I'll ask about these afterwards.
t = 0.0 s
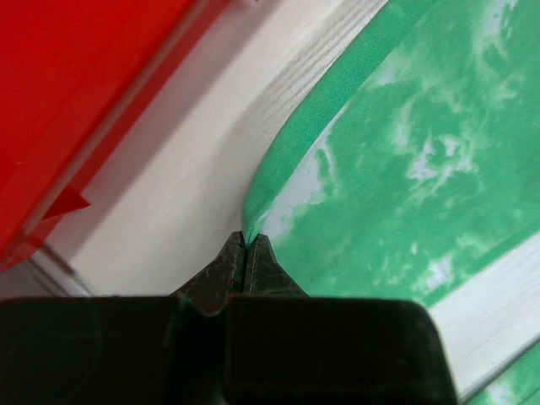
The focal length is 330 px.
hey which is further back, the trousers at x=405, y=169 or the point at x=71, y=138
trousers at x=405, y=169

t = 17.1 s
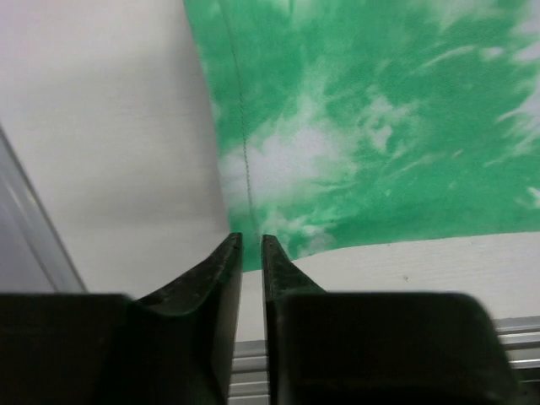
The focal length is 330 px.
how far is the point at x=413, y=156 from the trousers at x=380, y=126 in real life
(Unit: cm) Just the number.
2.4

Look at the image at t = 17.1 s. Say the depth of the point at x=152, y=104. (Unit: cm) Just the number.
16.9

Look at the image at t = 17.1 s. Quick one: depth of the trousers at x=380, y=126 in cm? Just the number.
15.8

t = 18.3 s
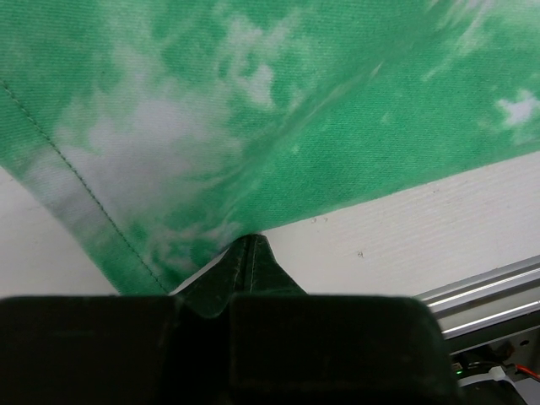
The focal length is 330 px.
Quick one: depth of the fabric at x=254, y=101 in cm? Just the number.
10.0

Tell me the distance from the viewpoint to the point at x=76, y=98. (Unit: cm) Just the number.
9.4

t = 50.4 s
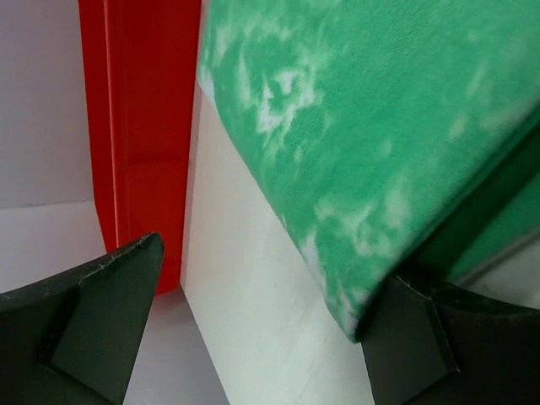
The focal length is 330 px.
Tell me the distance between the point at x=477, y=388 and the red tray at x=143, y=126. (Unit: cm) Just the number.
30.2

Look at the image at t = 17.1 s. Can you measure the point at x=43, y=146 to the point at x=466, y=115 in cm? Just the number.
22.0

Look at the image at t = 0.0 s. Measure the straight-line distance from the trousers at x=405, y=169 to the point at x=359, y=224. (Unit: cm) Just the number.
3.7

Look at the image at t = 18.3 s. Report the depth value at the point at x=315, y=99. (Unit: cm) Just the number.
10.4

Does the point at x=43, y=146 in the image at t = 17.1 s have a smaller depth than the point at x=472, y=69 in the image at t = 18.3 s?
No

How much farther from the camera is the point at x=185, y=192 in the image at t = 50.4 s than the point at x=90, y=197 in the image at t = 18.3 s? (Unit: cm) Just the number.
25.6

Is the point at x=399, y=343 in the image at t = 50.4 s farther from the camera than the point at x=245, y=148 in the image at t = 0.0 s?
No

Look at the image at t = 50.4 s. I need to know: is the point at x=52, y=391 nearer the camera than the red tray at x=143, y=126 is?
Yes

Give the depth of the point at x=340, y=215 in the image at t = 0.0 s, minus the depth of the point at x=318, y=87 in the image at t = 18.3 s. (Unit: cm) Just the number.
7.8

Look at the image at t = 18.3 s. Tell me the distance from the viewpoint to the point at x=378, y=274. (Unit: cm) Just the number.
17.2

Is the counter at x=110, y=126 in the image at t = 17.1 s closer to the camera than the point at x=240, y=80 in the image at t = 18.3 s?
No

